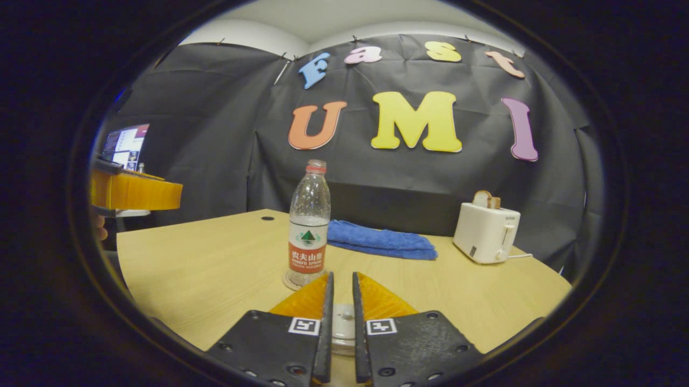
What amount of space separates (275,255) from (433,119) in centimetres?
73.8

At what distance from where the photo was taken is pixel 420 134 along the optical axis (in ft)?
1.91

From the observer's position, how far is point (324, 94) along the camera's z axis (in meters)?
0.80

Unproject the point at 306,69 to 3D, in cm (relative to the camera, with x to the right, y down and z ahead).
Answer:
(-28.6, -104.0, 89.6)

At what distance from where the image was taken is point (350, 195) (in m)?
0.69

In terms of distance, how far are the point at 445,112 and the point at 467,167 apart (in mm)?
266

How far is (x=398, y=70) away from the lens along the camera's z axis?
0.62m

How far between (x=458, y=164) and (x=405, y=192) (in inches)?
9.32

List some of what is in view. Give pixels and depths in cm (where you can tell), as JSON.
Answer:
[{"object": "folded blue towel", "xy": [382, 242], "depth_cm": 44.9}, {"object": "round coaster", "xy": [288, 280], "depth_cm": 25.9}, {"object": "white toaster", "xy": [486, 234], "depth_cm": 31.1}, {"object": "clear water bottle", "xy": [309, 226]}, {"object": "white teapot lid", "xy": [343, 322]}]

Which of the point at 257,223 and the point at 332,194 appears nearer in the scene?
the point at 257,223

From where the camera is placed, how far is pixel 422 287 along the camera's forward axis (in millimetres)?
257

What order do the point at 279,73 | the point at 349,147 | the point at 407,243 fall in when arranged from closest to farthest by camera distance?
the point at 407,243 → the point at 349,147 → the point at 279,73

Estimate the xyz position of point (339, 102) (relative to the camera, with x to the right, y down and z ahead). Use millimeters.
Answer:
(-34, -540, 753)

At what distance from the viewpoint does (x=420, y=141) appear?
0.58 m

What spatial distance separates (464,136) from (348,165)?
0.49 meters

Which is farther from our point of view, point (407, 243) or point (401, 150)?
point (401, 150)

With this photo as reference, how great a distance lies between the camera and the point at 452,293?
221 mm

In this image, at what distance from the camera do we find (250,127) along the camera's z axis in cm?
89.1
